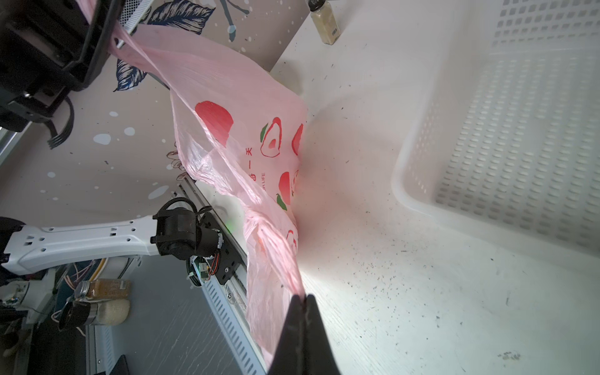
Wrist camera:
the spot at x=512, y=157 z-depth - 30cm
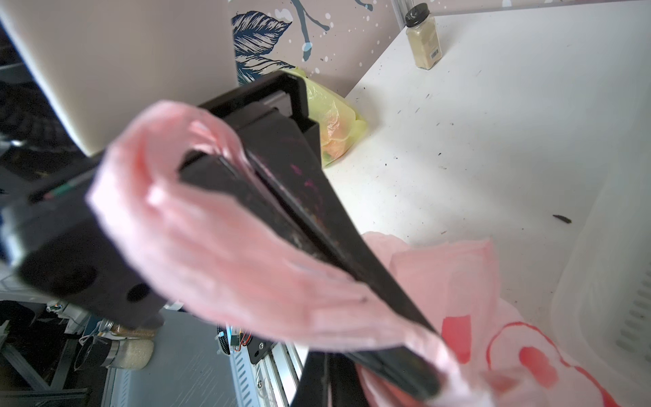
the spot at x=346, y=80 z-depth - 69cm
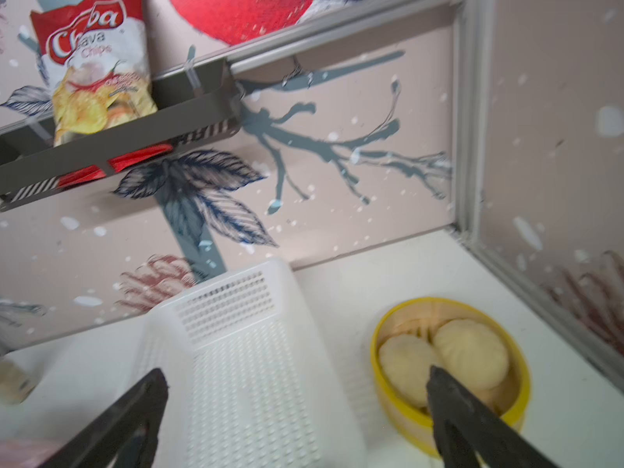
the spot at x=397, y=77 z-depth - 52cm
